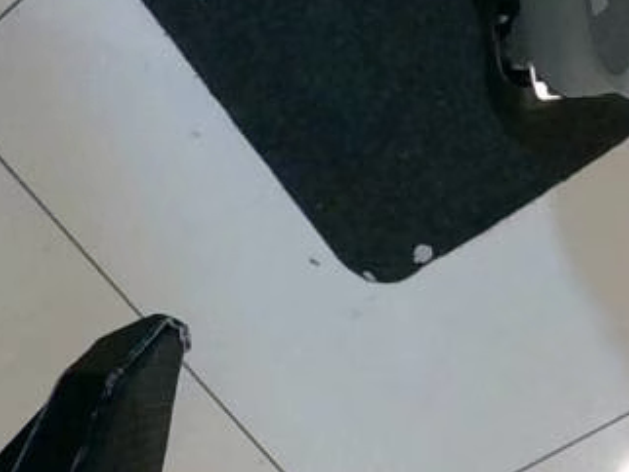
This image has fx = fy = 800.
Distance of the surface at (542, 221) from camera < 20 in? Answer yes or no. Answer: No
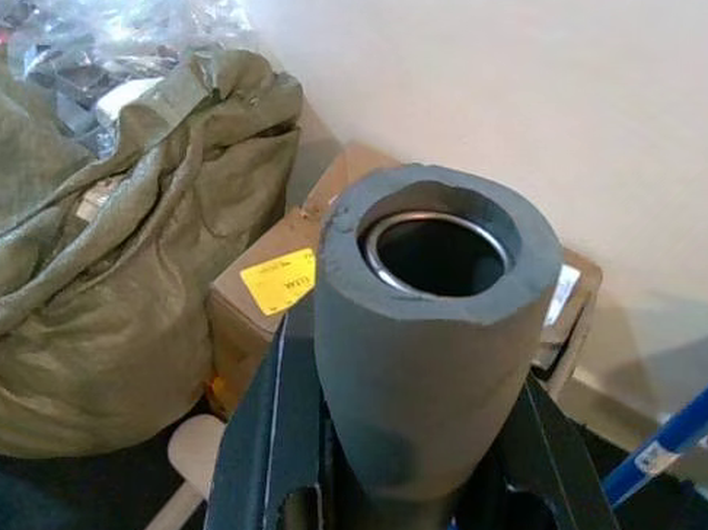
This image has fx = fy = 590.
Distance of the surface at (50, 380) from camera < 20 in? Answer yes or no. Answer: No
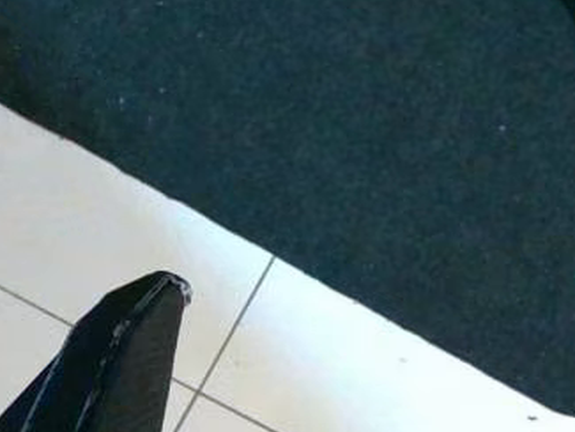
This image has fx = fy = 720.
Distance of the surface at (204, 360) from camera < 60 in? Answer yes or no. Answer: Yes
